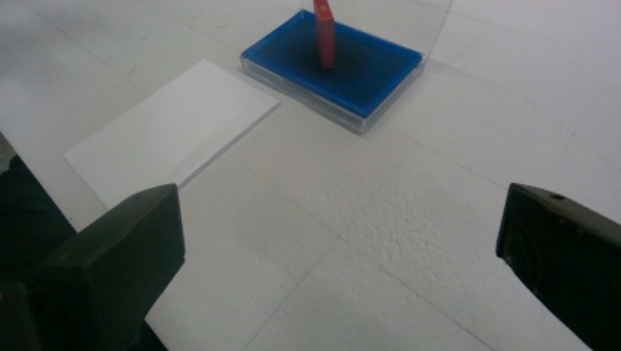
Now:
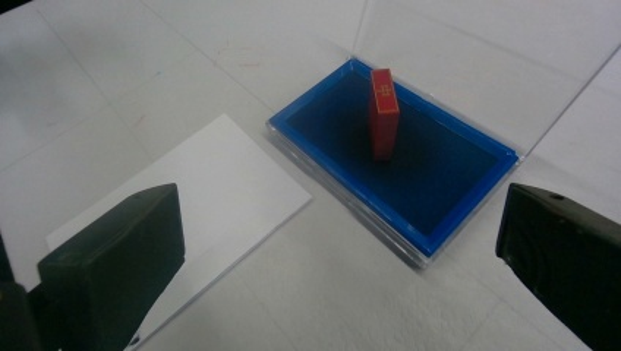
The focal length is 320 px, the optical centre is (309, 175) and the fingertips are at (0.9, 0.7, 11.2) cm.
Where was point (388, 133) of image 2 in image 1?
[329, 39]
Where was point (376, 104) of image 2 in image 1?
[317, 17]
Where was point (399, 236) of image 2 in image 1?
[342, 111]
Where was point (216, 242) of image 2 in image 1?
[208, 137]
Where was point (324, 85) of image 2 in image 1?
[282, 29]
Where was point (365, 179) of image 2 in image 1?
[316, 80]
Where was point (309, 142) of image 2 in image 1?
[274, 64]
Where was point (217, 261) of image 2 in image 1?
[211, 148]
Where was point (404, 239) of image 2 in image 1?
[347, 110]
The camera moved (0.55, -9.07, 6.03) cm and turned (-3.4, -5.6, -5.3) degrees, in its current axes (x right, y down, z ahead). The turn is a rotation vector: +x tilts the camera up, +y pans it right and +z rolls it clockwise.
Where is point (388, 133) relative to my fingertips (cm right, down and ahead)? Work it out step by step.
Same point in image 1: (329, 39)
Lens distortion: small
With the camera's turn undone = (329, 39) rotated by (3.4, 5.6, 5.3) degrees = (376, 18)
Parallax in y = 18 − 133 = -115 px
Pixels from centre = 18 − 175 = -157 px
Depth = (focal length × move down − pixels from centre × move ahead) / parallax = (320 × (-9.07) − (-157) × 6.03) / (-115) = (-2902.4 − (-946.71)) / (-115) = -1955.69 / (-115) = 17.0 cm
Right of the camera = (x − centre x) × depth / focal length = (388 − 309) × 17.0 / 320 = 4.2 cm
Down from the camera = (y − centre y) × depth / focal length = (133 − 175) × 17.0 / 320 = -2.2 cm
From the fingertips = (right, down, depth) − fingertips = (4.2, -2.2, 17.0) − (0.9, 0.7, 11.2) = (3.3, -2.9, 5.8) cm
Is that point where the fingertips would close? no
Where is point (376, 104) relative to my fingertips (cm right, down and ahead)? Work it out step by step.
Same point in image 1: (317, 17)
Lens distortion: small
With the camera's turn undone = (317, 17) rotated by (3.4, 5.6, 5.3) degrees = (365, -6)
Parallax in y = -6 − 104 = -110 px
Pixels from centre = -6 − 175 = -181 px
Depth = (focal length × move down − pixels from centre × move ahead) / parallax = (320 × (-9.07) − (-181) × 6.03) / (-110) = (-2902.4 − (-1091.43)) / (-110) = -1810.97 / (-110) = 16.5 cm
Right of the camera = (x − centre x) × depth / focal length = (376 − 309) × 16.5 / 320 = 3.5 cm
Down from the camera = (y − centre y) × depth / focal length = (104 − 175) × 16.5 / 320 = -3.7 cm
From the fingertips = (right, down, depth) − fingertips = (3.5, -3.7, 16.5) − (0.9, 0.7, 11.2) = (2.6, -4.4, 5.3) cm
Is that point where the fingertips would close? no
